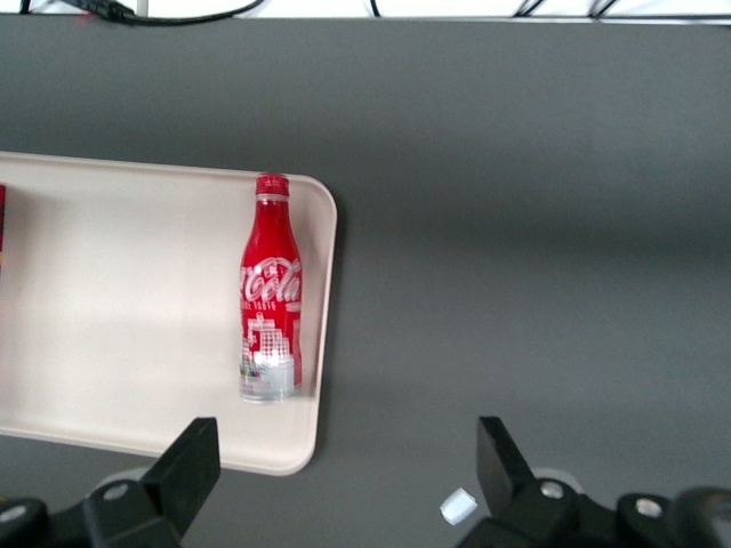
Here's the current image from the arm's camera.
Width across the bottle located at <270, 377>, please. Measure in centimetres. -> 5.0 centimetres
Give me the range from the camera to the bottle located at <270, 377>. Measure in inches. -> 14.3 inches
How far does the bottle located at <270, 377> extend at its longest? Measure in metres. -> 0.189 metres
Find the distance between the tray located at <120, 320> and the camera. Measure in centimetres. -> 41.5 centimetres
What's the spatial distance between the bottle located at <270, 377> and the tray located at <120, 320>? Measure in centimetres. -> 16.8 centimetres
